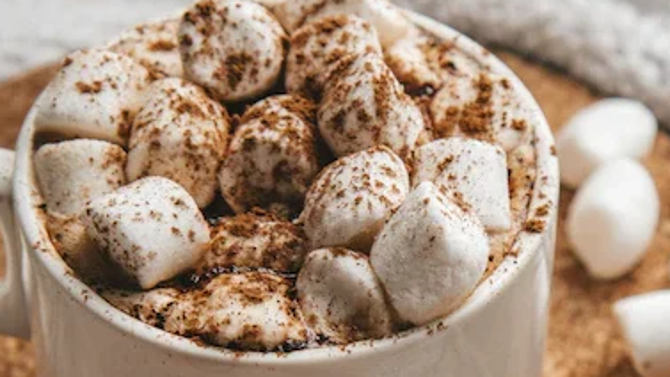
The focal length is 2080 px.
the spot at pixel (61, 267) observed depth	0.34 metres.
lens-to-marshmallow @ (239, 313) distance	0.34 metres.
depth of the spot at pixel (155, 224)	0.34 metres.
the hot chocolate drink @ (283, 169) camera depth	0.36 metres.
